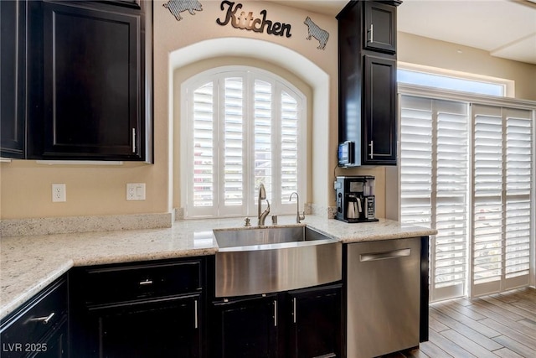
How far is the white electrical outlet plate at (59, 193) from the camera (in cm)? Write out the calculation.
Opposite edges: (59, 183), (59, 202)
Actual size ≈ 12.9 cm
Size in pixels = 202 − 183 = 19 px
Focal length ≈ 260 px
Depth = focal length × actual size ÷ size in pixels = 260 × 12.9 ÷ 19 = 176.5 cm
